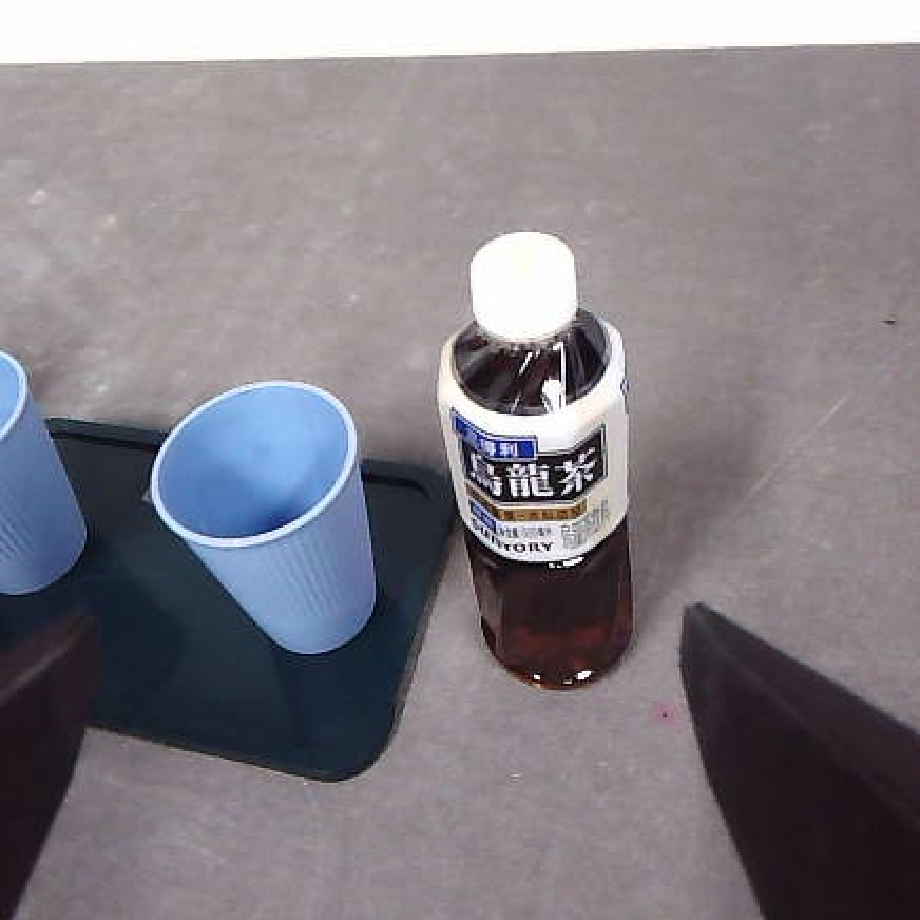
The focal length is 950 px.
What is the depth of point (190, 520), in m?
0.385
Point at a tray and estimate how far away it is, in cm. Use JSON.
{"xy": [195, 678], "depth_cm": 42.8}
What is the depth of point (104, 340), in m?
0.597
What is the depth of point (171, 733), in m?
0.412
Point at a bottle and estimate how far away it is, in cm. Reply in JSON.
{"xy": [532, 391], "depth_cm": 28.1}
